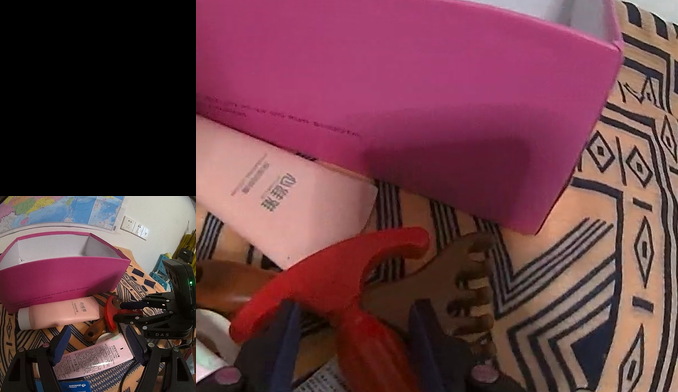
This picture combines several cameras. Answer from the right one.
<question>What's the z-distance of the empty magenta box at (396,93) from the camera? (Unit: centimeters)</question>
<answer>13.1 cm.</answer>
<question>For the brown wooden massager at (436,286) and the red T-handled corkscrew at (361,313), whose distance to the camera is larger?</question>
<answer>The brown wooden massager.</answer>
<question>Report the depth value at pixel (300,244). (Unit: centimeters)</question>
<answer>14.5 cm.</answer>
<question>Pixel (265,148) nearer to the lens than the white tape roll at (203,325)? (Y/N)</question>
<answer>N.</answer>
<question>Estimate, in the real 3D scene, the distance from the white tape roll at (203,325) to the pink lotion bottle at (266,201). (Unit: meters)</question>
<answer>0.066 m.</answer>
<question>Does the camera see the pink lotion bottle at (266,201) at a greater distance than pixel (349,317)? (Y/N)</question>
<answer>Y.</answer>
